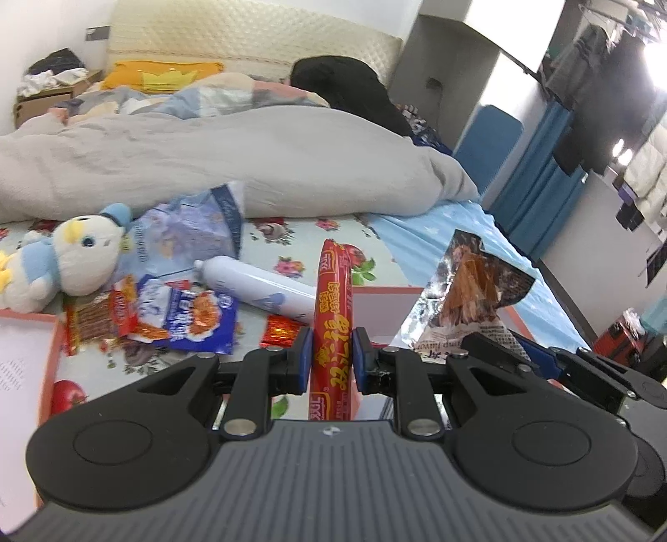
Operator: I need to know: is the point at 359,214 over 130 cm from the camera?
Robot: No.
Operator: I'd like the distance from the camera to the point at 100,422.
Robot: Looks like 4.9 cm.
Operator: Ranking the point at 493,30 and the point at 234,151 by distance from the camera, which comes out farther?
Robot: The more distant is the point at 493,30.
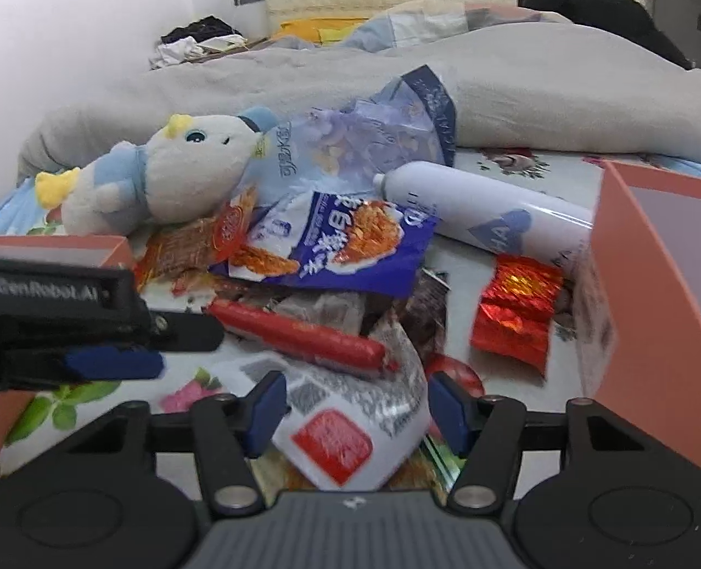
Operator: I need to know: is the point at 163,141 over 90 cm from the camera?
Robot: No.
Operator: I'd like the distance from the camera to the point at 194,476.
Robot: Looks like 19.4 cm.
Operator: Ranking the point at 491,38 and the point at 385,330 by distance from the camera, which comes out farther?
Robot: The more distant is the point at 491,38.
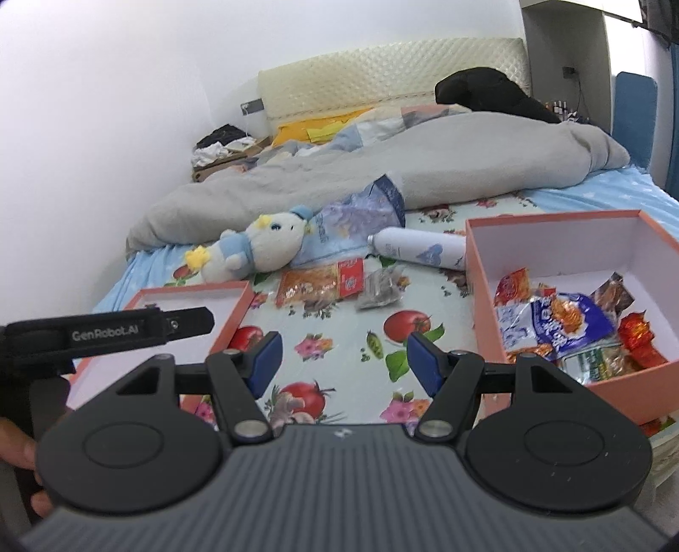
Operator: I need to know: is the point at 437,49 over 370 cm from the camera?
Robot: No.
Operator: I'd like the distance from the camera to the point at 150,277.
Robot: Looks like 71.9 cm.
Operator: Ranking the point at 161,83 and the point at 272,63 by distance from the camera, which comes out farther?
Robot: The more distant is the point at 272,63.
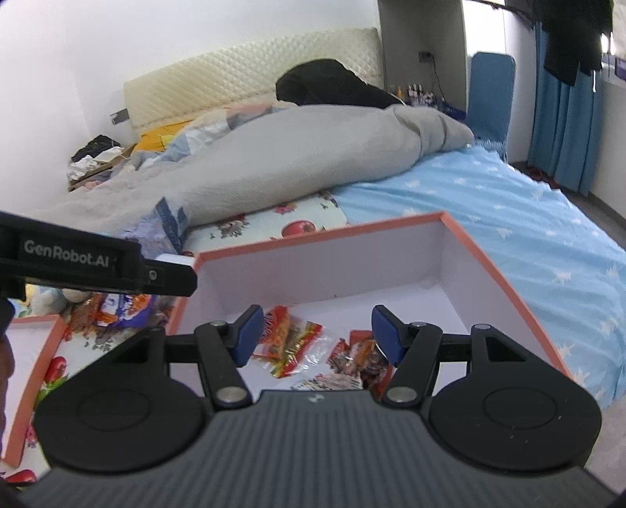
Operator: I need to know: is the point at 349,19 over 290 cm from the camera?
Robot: No.
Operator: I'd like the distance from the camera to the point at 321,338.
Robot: Looks like 36.6 cm.
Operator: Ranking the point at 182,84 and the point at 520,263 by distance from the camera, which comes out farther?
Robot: The more distant is the point at 182,84.
